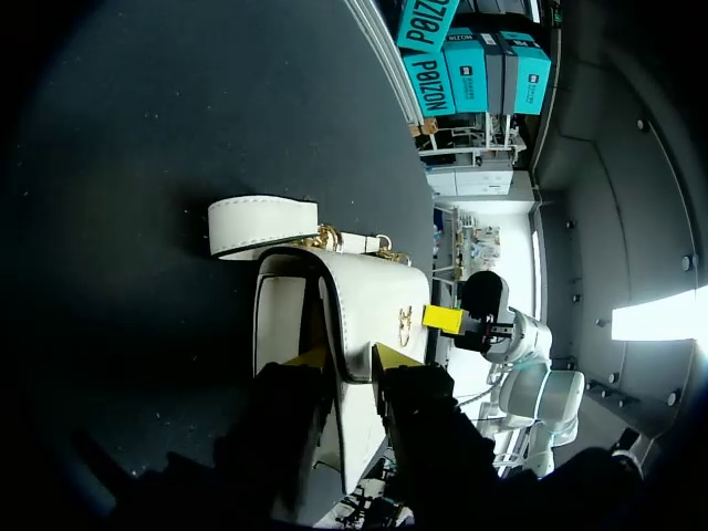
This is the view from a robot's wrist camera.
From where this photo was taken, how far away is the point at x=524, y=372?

About 0.309 m.

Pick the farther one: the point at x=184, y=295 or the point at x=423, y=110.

The point at x=423, y=110.

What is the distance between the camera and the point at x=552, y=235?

About 3.649 m.

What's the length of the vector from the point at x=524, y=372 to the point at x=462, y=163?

About 4.046 m.

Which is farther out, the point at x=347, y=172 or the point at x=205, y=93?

The point at x=347, y=172.

